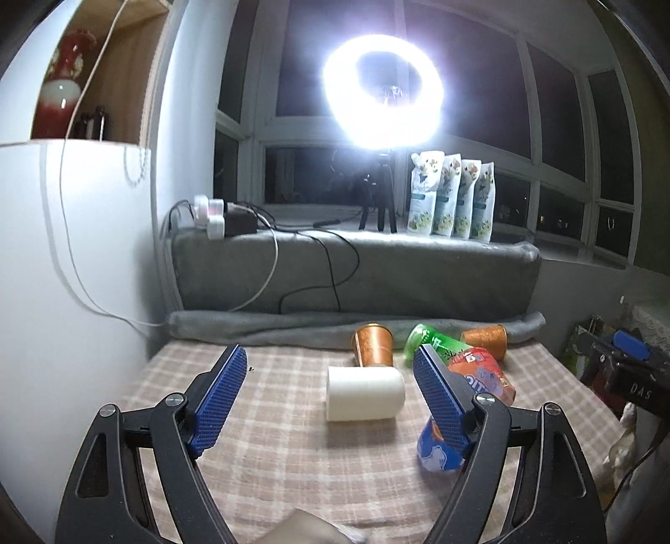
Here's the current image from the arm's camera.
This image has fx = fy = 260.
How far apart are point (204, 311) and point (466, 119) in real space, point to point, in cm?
144.5
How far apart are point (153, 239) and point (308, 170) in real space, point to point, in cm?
87.9
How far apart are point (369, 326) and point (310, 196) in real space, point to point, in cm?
93.5
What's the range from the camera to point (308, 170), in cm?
116.6
